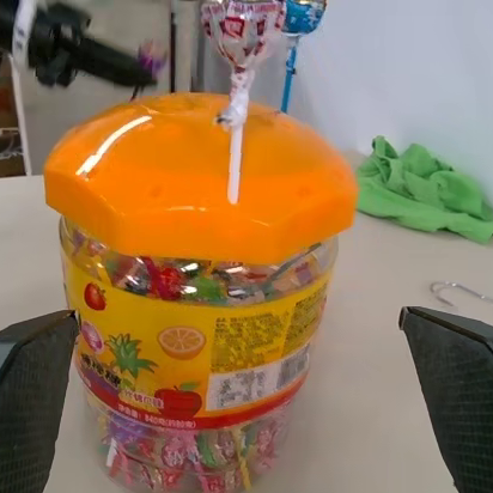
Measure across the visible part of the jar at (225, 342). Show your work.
True size ≈ 22.1 cm
Endpoints: (185, 95), (249, 487)
Size in the image = √((249 − 185)² + (487 − 95)²) = 397 px
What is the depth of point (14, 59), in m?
0.352
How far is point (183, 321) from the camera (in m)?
0.197
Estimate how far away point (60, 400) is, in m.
0.090
